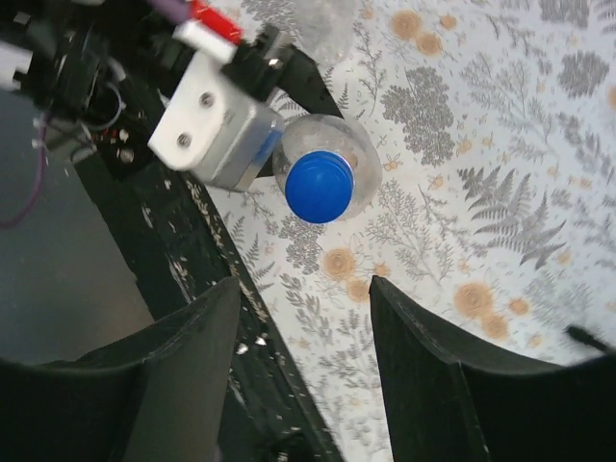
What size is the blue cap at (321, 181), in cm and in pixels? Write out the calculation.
Physical span ≈ 3.1 cm
Edges: (303, 219), (335, 155)
Span in the image = sqrt((335 - 303)^2 + (219 - 155)^2) = 72 px
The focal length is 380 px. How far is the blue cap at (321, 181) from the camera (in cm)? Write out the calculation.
Distance = focal length * physical span / span in the image = 380 * 3.1 / 72 = 16.4 cm
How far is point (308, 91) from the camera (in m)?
0.22
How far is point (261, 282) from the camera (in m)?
0.49
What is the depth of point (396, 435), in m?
0.10
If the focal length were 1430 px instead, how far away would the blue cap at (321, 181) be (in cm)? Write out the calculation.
Distance = focal length * physical span / span in the image = 1430 * 3.1 / 72 = 61.6 cm
